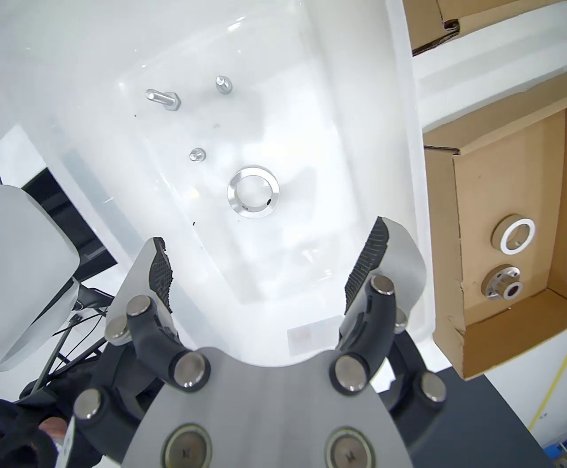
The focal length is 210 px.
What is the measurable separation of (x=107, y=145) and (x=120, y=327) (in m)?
0.189

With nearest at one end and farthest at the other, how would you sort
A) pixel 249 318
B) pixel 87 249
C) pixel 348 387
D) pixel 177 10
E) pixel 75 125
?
1. pixel 348 387
2. pixel 177 10
3. pixel 75 125
4. pixel 249 318
5. pixel 87 249

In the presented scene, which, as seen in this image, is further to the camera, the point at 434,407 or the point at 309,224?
the point at 309,224

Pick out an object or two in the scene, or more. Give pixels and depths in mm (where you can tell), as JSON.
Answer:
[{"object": "hex bolt", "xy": [164, 98], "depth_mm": 168}, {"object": "flanged hub", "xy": [502, 282], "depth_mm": 264}, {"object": "metal ring", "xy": [253, 192]}, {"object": "clear tray", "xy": [309, 133]}, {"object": "white-faced ring", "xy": [513, 233]}]

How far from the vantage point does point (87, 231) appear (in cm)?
56.1

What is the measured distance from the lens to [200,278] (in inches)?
10.14

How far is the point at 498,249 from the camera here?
24.4 cm

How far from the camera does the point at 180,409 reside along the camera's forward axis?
0.166ft

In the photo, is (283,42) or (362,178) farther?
(362,178)

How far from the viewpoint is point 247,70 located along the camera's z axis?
0.172 m

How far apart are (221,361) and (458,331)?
300 mm

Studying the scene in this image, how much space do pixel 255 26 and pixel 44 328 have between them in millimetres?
406

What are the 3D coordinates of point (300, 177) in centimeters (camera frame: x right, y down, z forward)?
(2.6, -5.2, 21.1)

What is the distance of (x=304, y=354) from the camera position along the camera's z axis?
19.9cm

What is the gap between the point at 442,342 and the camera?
28.9 cm

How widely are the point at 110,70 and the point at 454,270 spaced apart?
35.7 cm

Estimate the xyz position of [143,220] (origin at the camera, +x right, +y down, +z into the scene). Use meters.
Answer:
(-0.139, -0.009, 0.224)

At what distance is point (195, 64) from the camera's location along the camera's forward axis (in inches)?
6.64
